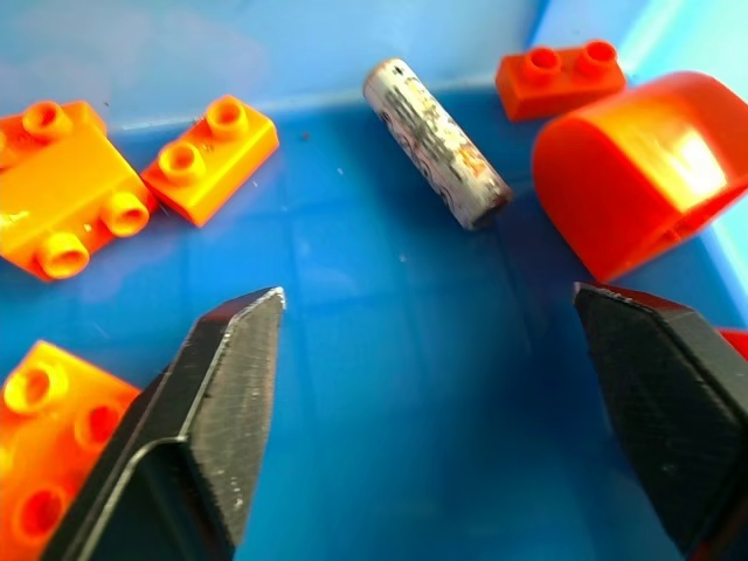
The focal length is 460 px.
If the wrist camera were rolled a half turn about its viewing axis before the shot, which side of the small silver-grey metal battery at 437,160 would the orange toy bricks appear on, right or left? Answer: right
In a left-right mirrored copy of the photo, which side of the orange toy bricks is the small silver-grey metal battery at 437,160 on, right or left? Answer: left
